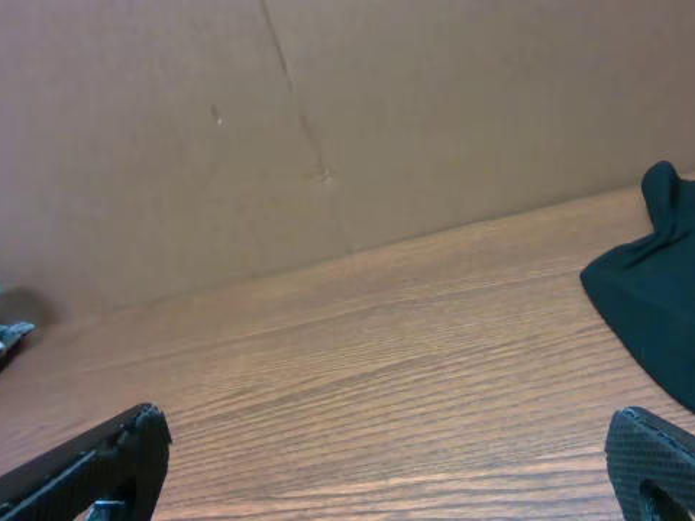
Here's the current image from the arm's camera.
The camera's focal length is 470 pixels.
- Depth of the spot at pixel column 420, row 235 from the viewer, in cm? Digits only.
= 62.8
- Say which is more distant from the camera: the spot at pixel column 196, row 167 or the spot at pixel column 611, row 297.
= spot at pixel column 196, row 167
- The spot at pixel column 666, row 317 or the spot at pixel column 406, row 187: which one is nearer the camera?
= spot at pixel column 666, row 317
